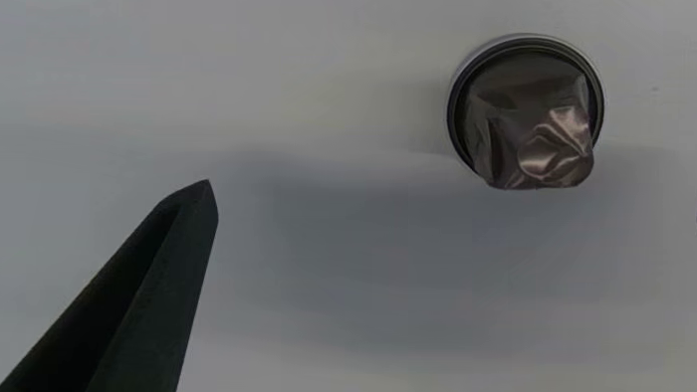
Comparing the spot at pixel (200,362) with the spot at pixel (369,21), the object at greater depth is the spot at pixel (200,362).
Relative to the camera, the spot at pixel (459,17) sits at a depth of 14.4 centimetres.
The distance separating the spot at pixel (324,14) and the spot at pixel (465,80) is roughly 3.5 centimetres.
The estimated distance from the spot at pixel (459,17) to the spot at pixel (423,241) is 5.6 centimetres.
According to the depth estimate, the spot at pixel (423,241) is 16.4 centimetres from the camera.
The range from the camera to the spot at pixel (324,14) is 14.8 centimetres.
